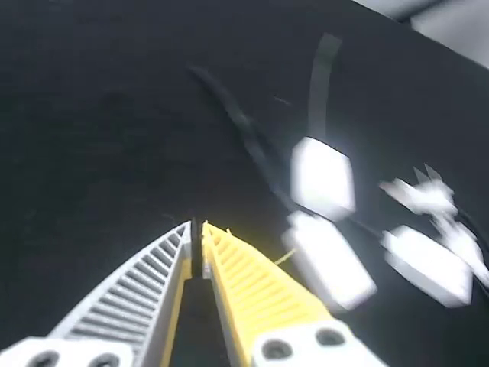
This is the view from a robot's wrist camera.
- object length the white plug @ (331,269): 6.4 cm
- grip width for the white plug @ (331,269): 3.3 cm
